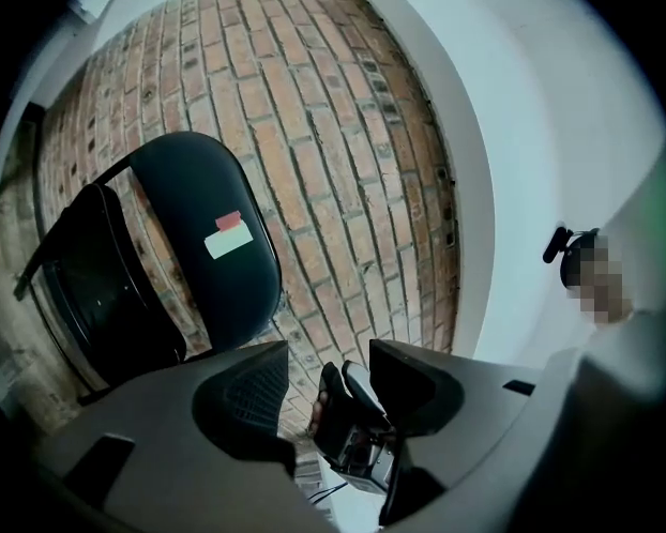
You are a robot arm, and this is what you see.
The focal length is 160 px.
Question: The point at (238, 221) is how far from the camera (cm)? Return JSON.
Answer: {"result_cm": 23.9}

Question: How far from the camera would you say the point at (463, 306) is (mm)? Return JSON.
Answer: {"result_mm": 447}

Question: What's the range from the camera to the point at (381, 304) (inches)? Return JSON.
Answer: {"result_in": 16.3}

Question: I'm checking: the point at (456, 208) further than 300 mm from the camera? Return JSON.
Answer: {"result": true}

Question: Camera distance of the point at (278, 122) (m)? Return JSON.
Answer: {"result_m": 0.235}

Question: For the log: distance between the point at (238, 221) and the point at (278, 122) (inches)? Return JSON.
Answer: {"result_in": 8.1}

